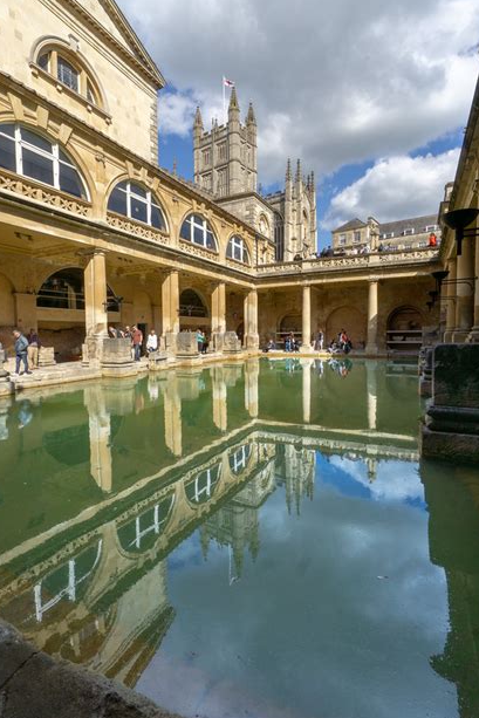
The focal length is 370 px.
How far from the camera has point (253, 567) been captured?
249 cm

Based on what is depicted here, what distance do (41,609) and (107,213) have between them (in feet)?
47.1

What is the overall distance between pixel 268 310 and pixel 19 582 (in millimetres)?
27389

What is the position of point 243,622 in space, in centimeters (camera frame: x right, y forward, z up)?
(2, 200, -142)

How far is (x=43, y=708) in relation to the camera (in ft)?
4.02

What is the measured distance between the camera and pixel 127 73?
17.2 m

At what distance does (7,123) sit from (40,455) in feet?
37.1

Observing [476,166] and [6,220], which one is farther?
[6,220]

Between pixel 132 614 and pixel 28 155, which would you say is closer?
pixel 132 614

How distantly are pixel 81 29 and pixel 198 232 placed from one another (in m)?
9.53

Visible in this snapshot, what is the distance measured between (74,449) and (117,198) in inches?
506

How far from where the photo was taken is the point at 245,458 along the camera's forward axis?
462 cm

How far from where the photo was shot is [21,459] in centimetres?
444

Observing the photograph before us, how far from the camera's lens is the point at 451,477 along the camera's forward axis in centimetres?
386

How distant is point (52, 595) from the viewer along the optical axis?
7.26 ft

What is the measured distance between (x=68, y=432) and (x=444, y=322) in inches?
625

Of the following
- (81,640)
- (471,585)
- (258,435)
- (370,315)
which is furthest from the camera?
(370,315)

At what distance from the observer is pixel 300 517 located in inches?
124

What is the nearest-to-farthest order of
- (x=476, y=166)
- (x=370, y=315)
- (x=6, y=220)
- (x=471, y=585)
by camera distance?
(x=471, y=585) → (x=476, y=166) → (x=6, y=220) → (x=370, y=315)

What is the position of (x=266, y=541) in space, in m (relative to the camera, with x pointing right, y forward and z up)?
(0.20, 2.80, -1.38)

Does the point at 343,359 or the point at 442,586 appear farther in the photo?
the point at 343,359

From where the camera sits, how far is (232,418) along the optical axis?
6.62m

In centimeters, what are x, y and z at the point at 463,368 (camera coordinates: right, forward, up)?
(254, 429, -11)
